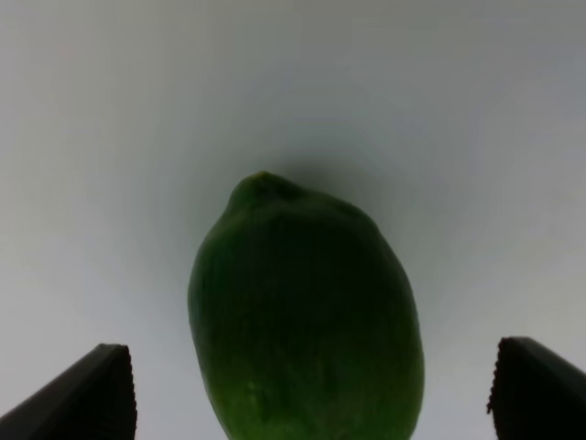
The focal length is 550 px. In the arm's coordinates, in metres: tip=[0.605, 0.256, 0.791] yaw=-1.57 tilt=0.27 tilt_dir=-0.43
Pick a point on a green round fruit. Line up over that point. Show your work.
Green round fruit: at (307, 313)
Going straight down, the gripper lands at: (313, 358)
Error right in the picture ≈ -0.003 m
Error up in the picture ≈ 0.014 m
Picture right, in the arm's axes = (cos(yaw), sin(yaw)) = (cos(-1.57), sin(-1.57)) = (0.001, -1.000)
Picture up, in the arm's axes = (-sin(yaw), cos(yaw)) = (1.000, 0.001)
Move = error right × picture right + error up × picture up = -0.003 × (0.001, -1.000) + 0.014 × (1.000, 0.001) = (0.014, 0.003) m
Goal = tip + move = (0.605, 0.256) + (0.014, 0.003) = (0.619, 0.259) m
Length of the move = √(0.014² + 0.003²) = 0.014 m
Already lined up (within 0.02 m)? 0.014 < 0.02, so yes
